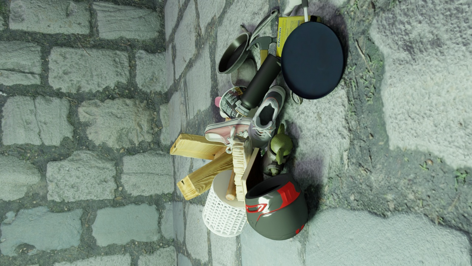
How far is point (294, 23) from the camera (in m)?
0.957
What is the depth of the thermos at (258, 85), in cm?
109.3
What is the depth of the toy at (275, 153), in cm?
106.8
